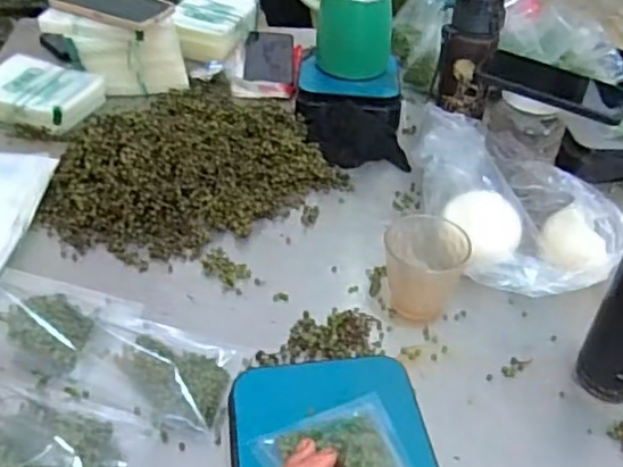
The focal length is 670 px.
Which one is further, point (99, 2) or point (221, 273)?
point (99, 2)

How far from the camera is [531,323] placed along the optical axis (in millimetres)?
683

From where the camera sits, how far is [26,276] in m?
0.680

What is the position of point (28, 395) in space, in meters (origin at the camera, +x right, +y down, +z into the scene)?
(-0.236, 0.137, 0.575)

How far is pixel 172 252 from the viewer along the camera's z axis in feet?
2.423

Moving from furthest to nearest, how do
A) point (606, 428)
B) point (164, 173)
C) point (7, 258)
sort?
point (164, 173)
point (7, 258)
point (606, 428)

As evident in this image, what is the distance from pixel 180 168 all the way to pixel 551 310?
44.6 cm

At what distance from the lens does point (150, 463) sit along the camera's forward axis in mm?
543

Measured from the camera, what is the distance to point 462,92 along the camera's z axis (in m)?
0.824

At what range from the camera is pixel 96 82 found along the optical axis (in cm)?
96.0

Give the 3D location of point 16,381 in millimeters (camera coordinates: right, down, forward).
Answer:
(-253, 128, 592)

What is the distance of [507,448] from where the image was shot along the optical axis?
0.561 meters

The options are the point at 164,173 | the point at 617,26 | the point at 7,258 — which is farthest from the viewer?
the point at 617,26

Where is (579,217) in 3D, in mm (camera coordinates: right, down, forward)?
(292, -17, 707)

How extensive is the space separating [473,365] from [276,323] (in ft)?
0.651

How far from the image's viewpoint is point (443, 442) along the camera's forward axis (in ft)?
1.840

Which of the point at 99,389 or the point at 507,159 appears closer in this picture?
the point at 99,389

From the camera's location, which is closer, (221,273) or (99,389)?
(99,389)

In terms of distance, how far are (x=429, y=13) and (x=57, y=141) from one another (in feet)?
1.981

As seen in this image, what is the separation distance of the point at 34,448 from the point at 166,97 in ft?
1.866

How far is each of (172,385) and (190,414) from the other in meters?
0.031

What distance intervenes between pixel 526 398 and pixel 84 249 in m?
0.483

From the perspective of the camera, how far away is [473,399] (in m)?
0.600
